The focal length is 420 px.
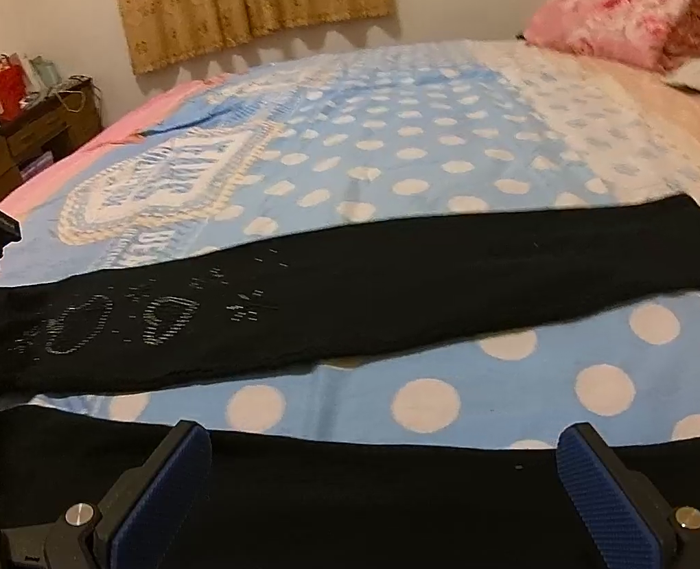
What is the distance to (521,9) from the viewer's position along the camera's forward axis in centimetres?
176.7

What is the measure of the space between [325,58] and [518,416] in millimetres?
1311

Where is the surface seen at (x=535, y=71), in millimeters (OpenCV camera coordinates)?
(378, -454, 742)

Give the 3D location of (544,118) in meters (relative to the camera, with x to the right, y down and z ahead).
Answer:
(0.264, -0.234, 0.509)

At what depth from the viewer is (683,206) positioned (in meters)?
0.28

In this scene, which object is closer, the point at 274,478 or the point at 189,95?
the point at 274,478

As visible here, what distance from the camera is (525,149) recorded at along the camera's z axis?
1.392 feet

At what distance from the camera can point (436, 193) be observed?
363mm

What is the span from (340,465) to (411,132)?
1.423 feet

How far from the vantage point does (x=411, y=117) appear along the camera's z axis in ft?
1.83

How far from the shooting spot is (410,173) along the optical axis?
0.40 metres

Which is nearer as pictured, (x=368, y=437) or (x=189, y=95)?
(x=368, y=437)

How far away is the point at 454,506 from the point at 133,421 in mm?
179

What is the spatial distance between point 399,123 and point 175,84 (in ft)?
7.30

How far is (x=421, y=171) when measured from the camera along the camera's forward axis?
40.7 cm

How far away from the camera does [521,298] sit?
23.5 cm

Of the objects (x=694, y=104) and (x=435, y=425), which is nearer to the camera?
(x=435, y=425)

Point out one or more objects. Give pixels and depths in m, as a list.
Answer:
- bed (447, 126): 0.508 m
- pink folded blanket (625, 16): 0.736 m
